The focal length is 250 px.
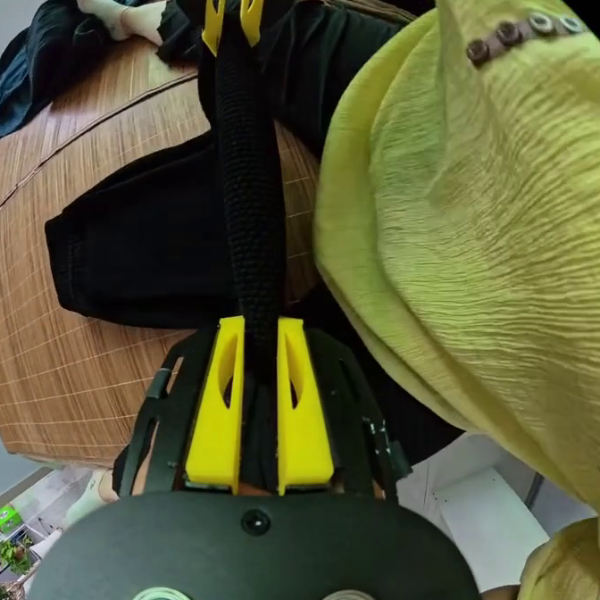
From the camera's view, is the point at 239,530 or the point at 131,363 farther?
the point at 131,363

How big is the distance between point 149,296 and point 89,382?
306 millimetres

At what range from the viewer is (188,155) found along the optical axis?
13.69 inches

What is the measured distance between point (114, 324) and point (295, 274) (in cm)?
37.3

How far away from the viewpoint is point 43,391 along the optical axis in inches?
16.50

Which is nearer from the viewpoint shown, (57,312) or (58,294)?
(58,294)

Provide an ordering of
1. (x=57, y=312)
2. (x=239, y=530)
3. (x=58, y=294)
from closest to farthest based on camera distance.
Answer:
(x=239, y=530) < (x=58, y=294) < (x=57, y=312)

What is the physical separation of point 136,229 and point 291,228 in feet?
0.83

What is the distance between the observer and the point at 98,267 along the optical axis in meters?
0.34

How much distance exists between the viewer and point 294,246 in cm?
41.8

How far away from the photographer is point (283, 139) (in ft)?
1.29

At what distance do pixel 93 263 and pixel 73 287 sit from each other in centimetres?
6.4

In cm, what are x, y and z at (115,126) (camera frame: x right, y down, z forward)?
(-38.8, -41.0, 39.3)

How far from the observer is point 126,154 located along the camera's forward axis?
397mm

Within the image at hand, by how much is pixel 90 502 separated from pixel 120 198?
745 mm

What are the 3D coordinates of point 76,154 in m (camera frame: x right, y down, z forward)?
(-0.512, -0.375, 0.394)

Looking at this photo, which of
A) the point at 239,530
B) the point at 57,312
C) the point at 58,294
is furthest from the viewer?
the point at 57,312

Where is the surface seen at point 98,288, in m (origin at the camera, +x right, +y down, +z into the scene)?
(-0.341, -0.028, 0.343)

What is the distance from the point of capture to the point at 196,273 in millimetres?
367

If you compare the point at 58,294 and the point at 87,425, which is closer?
the point at 58,294

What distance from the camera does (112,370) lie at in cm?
41.7

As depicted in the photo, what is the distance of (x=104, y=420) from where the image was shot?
0.42m

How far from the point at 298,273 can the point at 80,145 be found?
2.005 ft
